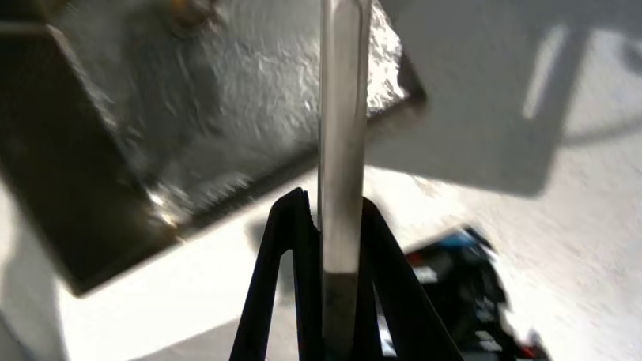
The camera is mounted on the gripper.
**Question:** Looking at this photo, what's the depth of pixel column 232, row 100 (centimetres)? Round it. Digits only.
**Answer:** 68

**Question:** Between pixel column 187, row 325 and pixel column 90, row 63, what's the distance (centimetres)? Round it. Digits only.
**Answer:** 45

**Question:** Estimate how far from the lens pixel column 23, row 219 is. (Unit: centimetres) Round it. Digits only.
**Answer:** 61

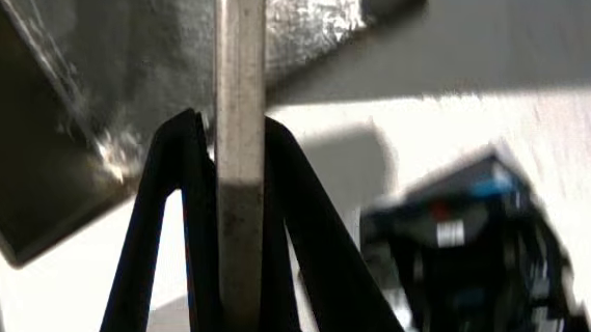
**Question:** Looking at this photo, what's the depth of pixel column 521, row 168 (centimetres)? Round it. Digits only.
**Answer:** 49

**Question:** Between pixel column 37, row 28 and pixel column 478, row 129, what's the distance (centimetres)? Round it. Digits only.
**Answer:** 57

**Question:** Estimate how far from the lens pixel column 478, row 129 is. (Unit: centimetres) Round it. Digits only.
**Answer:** 49

